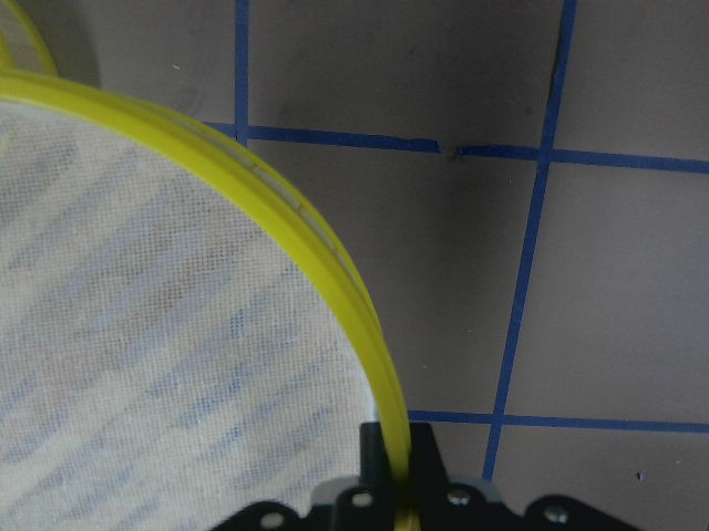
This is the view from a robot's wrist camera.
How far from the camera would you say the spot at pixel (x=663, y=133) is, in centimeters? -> 39.9
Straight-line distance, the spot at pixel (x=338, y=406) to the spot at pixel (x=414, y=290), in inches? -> 10.9
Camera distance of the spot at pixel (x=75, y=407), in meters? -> 0.159
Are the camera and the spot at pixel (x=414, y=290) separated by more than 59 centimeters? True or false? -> False.
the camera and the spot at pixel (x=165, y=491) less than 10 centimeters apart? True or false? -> False.
